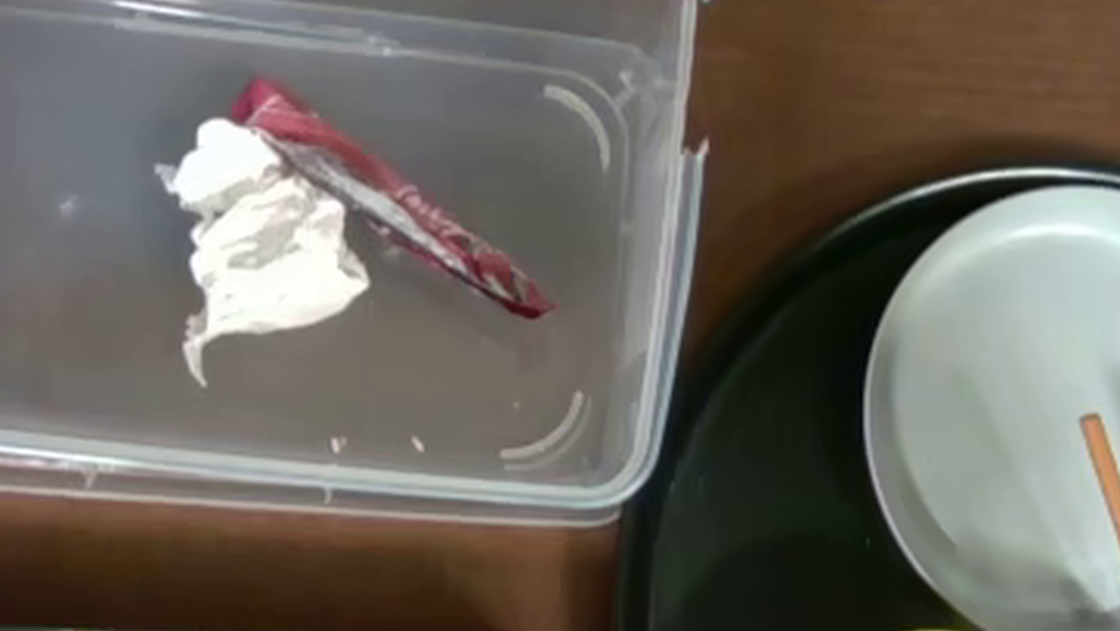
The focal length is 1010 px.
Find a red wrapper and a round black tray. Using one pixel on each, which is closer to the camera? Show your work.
Red wrapper: at (326, 156), depth ≈ 35.1 cm
Round black tray: at (765, 576), depth ≈ 38.9 cm
Depths: 35.1 < 38.9
Closer: red wrapper
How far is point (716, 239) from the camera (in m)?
0.403
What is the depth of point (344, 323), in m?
0.377
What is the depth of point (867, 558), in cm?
39.5
